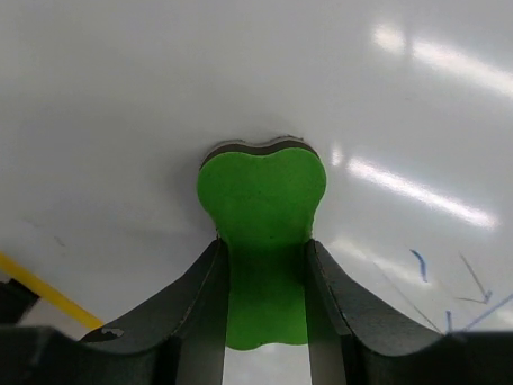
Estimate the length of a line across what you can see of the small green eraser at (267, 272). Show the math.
Physical span ≈ 6.7 cm
Edge pixels: (258, 146), (273, 342)
Span in pixels = √((273 - 258)² + (342 - 146)²) = 197 px
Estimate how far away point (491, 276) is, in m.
0.16
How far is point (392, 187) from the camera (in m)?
0.15
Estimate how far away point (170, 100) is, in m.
0.14
